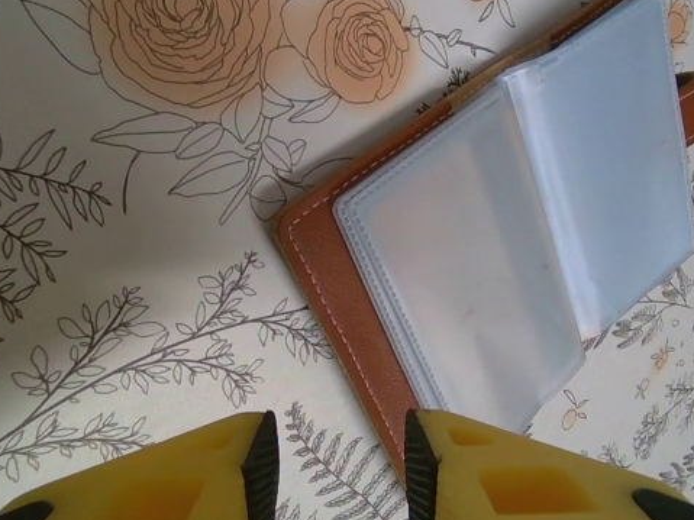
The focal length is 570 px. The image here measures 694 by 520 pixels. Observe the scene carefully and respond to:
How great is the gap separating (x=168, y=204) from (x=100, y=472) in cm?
5.5

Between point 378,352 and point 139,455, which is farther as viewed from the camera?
point 378,352

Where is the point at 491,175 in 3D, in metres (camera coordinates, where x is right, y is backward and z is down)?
(0.037, -0.145, -0.022)

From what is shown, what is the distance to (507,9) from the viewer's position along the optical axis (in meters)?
0.153

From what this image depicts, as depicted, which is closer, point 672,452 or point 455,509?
point 455,509

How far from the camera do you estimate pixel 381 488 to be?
163 millimetres

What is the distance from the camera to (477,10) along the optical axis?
147mm

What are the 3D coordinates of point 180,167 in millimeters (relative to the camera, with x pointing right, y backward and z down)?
(-33, -111, -18)

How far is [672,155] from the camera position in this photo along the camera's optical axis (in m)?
0.188

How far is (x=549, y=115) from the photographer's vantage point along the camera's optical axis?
6.20 inches

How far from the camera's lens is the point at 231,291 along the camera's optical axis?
0.403ft

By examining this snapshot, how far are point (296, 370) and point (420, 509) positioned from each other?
0.058 m

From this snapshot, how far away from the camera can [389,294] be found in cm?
13.5

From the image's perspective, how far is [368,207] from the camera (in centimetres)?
12.7

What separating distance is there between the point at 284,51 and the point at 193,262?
0.160 ft

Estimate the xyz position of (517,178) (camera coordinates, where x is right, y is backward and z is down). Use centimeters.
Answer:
(4.5, -15.0, -2.2)

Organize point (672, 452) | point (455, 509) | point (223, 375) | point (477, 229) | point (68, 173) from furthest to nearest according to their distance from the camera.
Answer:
point (672, 452)
point (477, 229)
point (223, 375)
point (68, 173)
point (455, 509)

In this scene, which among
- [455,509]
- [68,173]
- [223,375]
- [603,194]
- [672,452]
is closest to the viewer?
[455,509]

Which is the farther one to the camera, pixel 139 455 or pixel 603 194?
pixel 603 194

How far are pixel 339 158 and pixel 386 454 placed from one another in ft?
0.275

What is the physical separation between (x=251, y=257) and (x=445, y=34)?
2.99 inches

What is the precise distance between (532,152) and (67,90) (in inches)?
4.66

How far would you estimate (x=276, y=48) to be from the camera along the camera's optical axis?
11.7 cm
